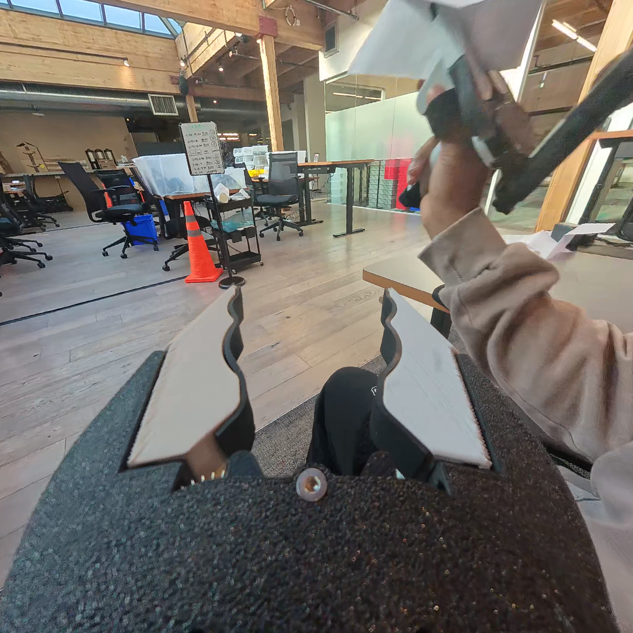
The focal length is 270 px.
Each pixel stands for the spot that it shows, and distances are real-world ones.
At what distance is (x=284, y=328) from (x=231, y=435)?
172.6 cm

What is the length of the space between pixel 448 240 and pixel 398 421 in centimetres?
28.4

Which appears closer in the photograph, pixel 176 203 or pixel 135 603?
pixel 135 603

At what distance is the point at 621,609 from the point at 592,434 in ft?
0.438

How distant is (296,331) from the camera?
5.706ft

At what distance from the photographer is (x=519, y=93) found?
11.154 feet

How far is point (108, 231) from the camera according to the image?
488.4cm

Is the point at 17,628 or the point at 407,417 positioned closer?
the point at 17,628

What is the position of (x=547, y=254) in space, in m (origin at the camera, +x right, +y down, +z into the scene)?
(0.690, -0.184, 0.793)

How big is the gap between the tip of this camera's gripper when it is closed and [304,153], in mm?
4935

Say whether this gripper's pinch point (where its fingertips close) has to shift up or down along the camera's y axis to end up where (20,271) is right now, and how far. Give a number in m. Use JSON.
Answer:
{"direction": "up", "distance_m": 0.514}

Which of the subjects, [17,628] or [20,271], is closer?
[17,628]

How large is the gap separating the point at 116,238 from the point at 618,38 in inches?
234.85

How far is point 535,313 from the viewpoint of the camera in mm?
271

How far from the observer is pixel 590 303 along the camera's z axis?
54.8cm

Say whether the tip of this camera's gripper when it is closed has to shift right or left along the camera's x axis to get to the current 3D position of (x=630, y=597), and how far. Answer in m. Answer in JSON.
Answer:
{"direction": "right", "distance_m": 0.208}

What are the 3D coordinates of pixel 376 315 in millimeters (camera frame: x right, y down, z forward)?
(419, -6, 1860)

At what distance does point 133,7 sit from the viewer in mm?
3619

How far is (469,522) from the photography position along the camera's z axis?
4.7 centimetres

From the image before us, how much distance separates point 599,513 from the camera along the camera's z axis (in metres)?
0.218

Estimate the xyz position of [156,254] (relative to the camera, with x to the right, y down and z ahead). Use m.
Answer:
(-2.121, -0.826, 3.513)

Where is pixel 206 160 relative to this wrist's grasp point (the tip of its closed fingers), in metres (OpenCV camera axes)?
(-0.800, -1.125, 1.785)

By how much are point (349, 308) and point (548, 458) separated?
6.329ft

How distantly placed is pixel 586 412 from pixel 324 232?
403.5cm

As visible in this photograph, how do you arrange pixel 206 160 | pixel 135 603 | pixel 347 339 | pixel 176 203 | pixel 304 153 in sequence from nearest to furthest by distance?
pixel 135 603
pixel 347 339
pixel 206 160
pixel 176 203
pixel 304 153

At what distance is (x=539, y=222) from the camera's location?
254.6cm

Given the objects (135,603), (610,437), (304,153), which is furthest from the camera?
(304,153)
